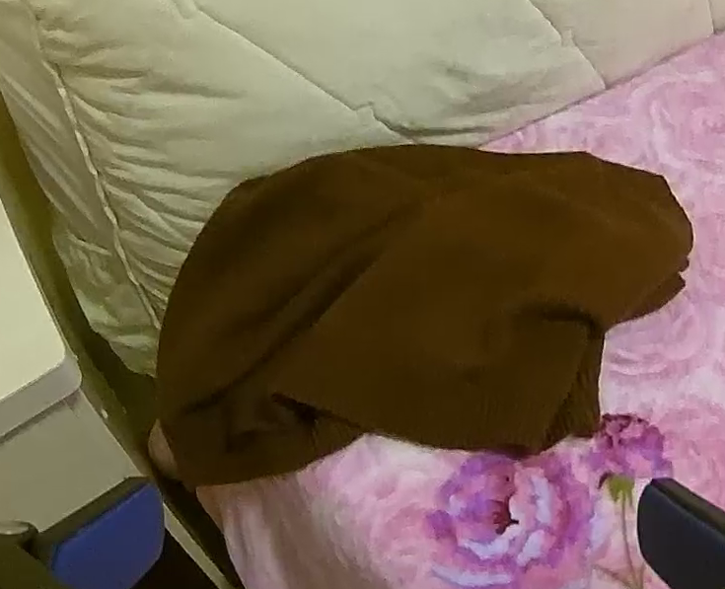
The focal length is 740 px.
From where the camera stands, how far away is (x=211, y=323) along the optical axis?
25.62 inches

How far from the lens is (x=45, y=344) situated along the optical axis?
0.487m

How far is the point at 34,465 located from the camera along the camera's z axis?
52.3cm

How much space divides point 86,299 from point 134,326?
0.302 ft

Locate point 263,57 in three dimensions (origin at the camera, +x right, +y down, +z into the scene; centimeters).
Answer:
(-8.8, -20.9, 61.9)

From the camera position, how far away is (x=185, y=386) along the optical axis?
652 mm

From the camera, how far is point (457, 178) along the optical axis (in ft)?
2.302

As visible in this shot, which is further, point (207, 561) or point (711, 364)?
point (207, 561)

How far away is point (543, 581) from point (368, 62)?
481 millimetres

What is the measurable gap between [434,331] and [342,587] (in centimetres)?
23.9

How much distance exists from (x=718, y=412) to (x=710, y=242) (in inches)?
8.42

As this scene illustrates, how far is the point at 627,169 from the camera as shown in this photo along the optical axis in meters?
0.753

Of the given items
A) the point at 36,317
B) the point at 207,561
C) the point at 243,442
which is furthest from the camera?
the point at 207,561

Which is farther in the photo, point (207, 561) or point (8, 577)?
point (207, 561)

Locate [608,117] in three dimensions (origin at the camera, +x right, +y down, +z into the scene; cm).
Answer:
(30.1, -21.9, 84.7)

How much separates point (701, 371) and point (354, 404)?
31.6cm

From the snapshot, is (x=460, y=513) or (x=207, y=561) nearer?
(x=460, y=513)

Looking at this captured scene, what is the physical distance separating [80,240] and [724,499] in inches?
28.25

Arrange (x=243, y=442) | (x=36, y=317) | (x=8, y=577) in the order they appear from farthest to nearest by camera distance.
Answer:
(x=243, y=442), (x=36, y=317), (x=8, y=577)

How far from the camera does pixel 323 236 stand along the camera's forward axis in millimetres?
657

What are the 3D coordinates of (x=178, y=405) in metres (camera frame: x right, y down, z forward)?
(-0.171, 0.102, 0.655)

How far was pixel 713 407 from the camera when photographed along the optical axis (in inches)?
23.06

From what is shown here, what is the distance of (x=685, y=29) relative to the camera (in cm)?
89.8
